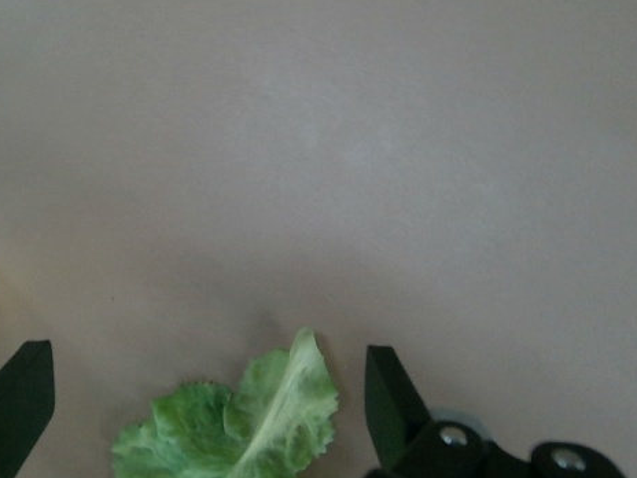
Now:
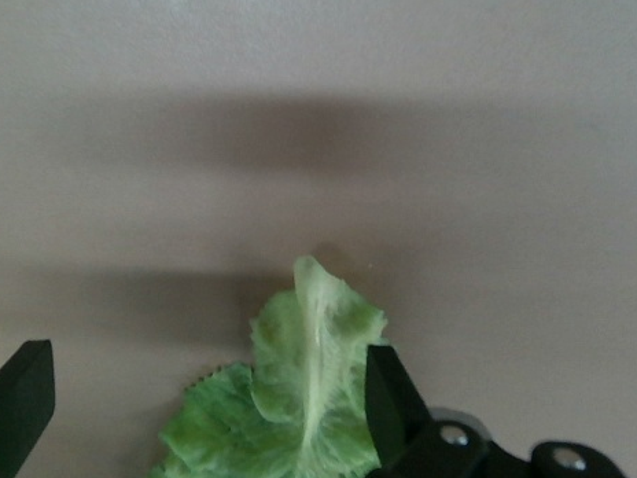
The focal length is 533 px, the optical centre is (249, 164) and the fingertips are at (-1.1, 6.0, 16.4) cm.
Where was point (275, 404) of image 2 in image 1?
[236, 423]
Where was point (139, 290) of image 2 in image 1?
[190, 299]
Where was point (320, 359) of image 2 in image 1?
[282, 401]
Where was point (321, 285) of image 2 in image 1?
[309, 350]
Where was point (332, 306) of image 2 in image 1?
[308, 370]
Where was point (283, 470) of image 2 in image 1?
[216, 474]
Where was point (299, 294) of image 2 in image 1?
[292, 349]
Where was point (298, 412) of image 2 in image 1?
[247, 438]
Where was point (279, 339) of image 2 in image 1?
[262, 380]
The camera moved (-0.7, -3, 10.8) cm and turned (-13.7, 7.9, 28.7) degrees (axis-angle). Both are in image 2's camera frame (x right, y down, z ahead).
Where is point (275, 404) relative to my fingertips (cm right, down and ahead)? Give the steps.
Same point in image 1: (236, 423)
Lens distortion: small
With the camera's turn undone = (236, 423) rotated by (13.7, -7.9, -28.7) degrees = (255, 278)
Shift in y = 278 − 404 = -126 px
Pixels from centre = 278 − 164 = 114 px
Depth = (focal length × move down − pixels from centre × move ahead) / shift = (533 × (-3) − 114 × 10.8) / (-126) = (-1599 − 1231.2) / (-126) = -2830.2 / (-126) = 22.5 cm
Right of the camera = (x − centre x) × depth / focal length = (275 − 249) × 22.5 / 533 = 1.1 cm
Down from the camera = (y − centre y) × depth / focal length = (404 − 164) × 22.5 / 533 = 10.1 cm
From the fingertips = (right, down, depth) − fingertips = (1.1, 10.1, 22.5) − (-1.1, 6.0, 16.4) = (2.2, 4.1, 6.1) cm
Between the fingers? no
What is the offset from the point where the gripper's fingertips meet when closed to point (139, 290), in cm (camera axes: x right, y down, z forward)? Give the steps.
Same point in image 1: (190, 299)
Lens distortion: small
With the camera's turn undone = (190, 299) rotated by (13.7, -7.9, -28.7) degrees = (161, 204)
Shift in y = 204 − 290 = -86 px
Pixels from centre = 204 − 164 = 40 px
Depth = (focal length × move down − pixels from centre × move ahead) / shift = (533 × (-3) − 40 × 10.8) / (-86) = (-1599 − 432) / (-86) = -2031 / (-86) = 23.6 cm
Right of the camera = (x − centre x) × depth / focal length = (139 − 249) × 23.6 / 533 = -4.9 cm
Down from the camera = (y − centre y) × depth / focal length = (290 − 164) × 23.6 / 533 = 5.6 cm
From the fingertips = (right, down, depth) − fingertips = (-4.9, 5.6, 23.6) − (-1.1, 6.0, 16.4) = (-3.8, -0.4, 7.2) cm
Between the fingers? no
